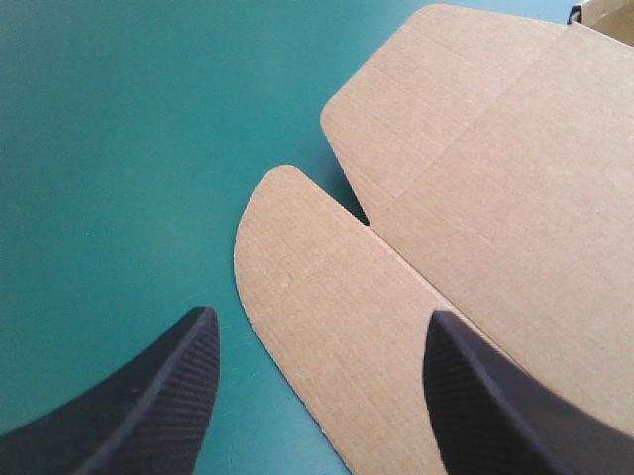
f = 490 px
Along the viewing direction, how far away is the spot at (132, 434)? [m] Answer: 0.070 metres.
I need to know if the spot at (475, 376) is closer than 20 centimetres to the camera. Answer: Yep.
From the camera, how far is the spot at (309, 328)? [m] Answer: 0.277 metres.
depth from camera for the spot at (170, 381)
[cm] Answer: 8.7 centimetres.
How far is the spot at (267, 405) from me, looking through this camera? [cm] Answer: 27.5 centimetres.
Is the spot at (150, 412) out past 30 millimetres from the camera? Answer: Yep.
